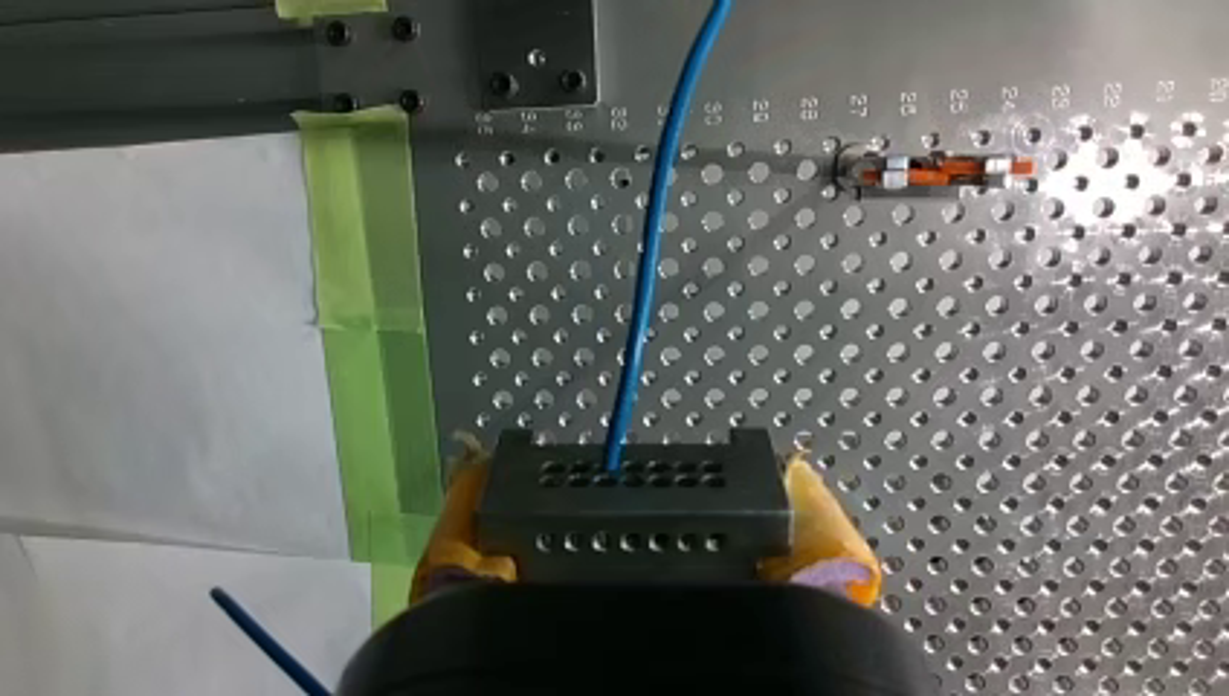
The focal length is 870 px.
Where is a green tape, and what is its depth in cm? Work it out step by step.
Location: (355, 143)
Opposite edges: (327, 369), (428, 358)
Size in pixels = sqrt((428 - 327)^2 + (369 - 358)^2) = 102 px
Actual size ≈ 5.0 cm
Depth = focal length * actual size / size in pixels = 870 * 5.0 / 102 = 42.6 cm
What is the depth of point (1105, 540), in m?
0.397
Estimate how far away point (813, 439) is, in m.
0.400
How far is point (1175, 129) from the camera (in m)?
0.353
